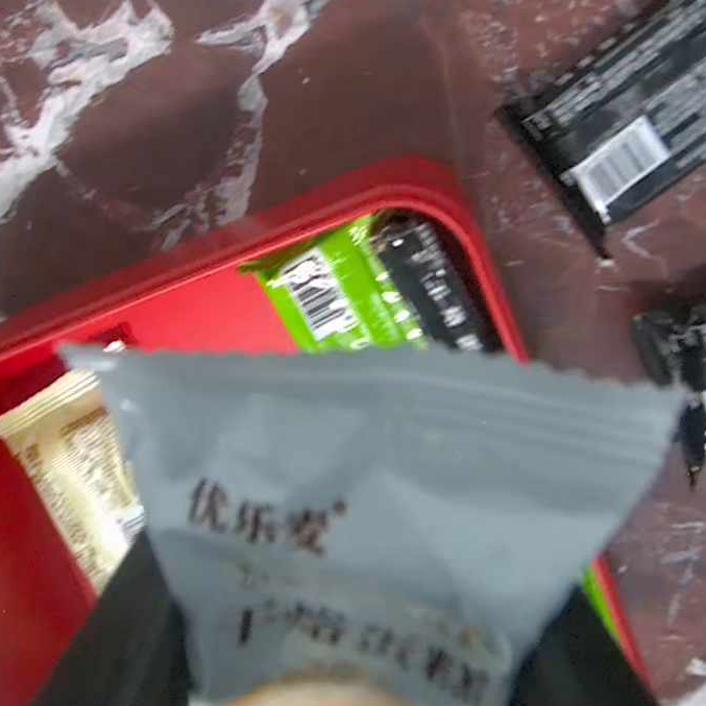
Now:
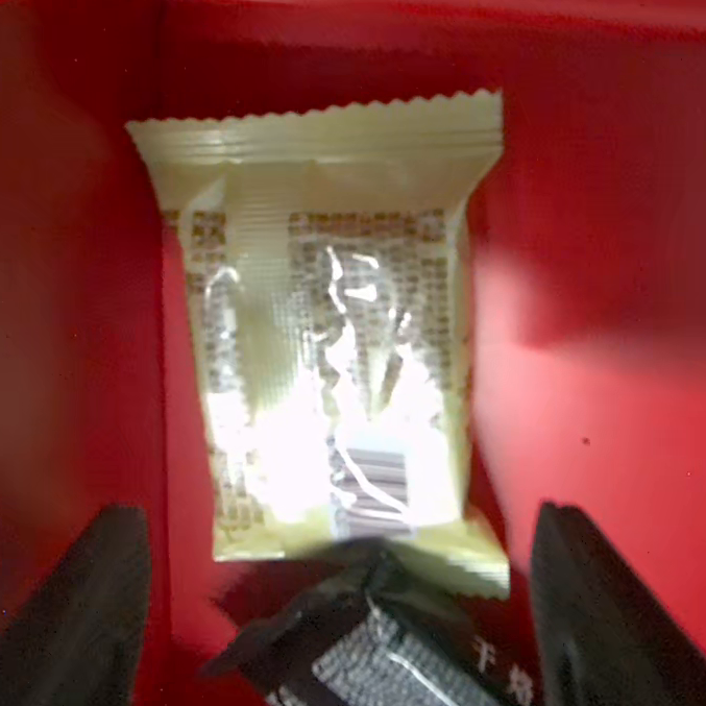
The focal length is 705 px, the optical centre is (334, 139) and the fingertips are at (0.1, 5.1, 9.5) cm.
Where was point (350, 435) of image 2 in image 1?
[122, 513]
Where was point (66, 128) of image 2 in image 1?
out of view
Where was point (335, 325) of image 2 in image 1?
[94, 468]
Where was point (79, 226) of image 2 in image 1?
out of view
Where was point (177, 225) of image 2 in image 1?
[22, 458]
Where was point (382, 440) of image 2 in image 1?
[135, 509]
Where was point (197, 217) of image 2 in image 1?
[27, 450]
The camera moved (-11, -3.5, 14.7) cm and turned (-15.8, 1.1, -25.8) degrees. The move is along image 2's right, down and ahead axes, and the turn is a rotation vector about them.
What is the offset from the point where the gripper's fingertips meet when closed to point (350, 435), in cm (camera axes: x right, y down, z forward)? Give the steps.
Match in image 1: (122, 513)
Lens distortion: small
Corrected for the turn = (122, 513) rotated by (15.8, -1.1, 25.8) degrees = (34, 180)
Parallax in x = 34 − 350 = -316 px
Pixels from centre = 34 − 334 = -300 px
Depth = (focal length × move right − pixels from centre × move ahead) / parallax = (705 × (-11) − (-300) × 14.7) / (-316) = (-7755 − (-4410)) / (-316) = -3345 / (-316) = 10.6 cm
Right of the camera ≈ 0.2 cm
Down from the camera ≈ 4.2 cm
Offset = (right, down, depth) − fingertips = (0.2, 4.2, 10.6) − (0.1, 5.1, 9.5) = (0.1, -0.9, 1.1) cm
Between the fingers? maybe
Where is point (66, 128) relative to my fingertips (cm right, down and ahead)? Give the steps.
Match in image 1: out of view, so can't triangulate
Estimated depth ≈ 9.1 cm
Right of the camera = (x − centre x) × depth / focal length = (66 − 334) × 9.1 / 705 = -3.5 cm
Down from the camera = (y − centre y) × depth / focal length = (128 − 139) × 9.1 / 705 = -0.1 cm
Offset = (right, down, depth) − fingertips = (-3.5, -0.1, 9.1) − (0.1, 5.1, 9.5) = (-3.6, -5.2, -0.4) cm
Between the fingers? no
